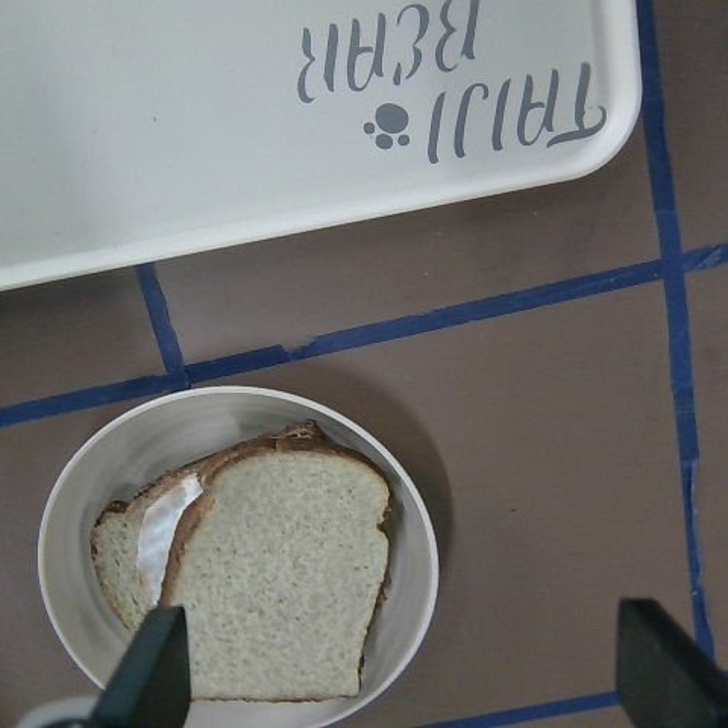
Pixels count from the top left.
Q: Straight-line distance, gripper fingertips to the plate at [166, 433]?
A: 0.216 m
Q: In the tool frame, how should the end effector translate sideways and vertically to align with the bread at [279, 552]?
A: 0.044 m to the left; 0.053 m down
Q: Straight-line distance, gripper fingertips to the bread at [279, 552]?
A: 0.189 m
